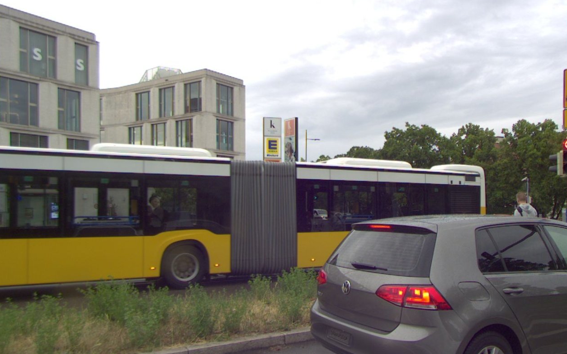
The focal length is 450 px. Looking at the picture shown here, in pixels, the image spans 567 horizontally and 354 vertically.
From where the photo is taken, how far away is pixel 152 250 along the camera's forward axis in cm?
951

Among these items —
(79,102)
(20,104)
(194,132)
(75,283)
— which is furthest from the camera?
(194,132)

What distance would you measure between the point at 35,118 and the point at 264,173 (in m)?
32.7

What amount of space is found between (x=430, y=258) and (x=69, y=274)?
7.93 m

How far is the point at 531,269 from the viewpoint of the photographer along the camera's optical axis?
3386mm

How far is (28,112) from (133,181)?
29734mm

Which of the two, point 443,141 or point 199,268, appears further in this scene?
point 443,141

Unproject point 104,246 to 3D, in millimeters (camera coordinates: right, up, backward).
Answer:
(-3614, -1371, -9164)

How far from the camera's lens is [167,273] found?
382 inches

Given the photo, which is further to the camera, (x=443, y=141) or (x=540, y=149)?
(x=443, y=141)

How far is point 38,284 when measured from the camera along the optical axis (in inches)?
398

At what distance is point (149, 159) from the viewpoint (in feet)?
31.7

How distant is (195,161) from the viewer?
10017 mm

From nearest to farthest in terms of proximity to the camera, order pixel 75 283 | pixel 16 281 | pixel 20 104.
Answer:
pixel 16 281, pixel 75 283, pixel 20 104

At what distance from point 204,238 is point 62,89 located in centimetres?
3421

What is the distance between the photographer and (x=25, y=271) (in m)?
8.62

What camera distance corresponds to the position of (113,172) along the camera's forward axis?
939cm

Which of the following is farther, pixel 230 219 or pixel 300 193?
pixel 230 219

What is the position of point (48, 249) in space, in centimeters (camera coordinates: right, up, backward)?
(-454, -136, -881)

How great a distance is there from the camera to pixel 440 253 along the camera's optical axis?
3153 millimetres

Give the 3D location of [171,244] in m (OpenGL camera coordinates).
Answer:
(-2.42, -1.42, -9.68)

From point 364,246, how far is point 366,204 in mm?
8567

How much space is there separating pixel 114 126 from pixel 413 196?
166ft
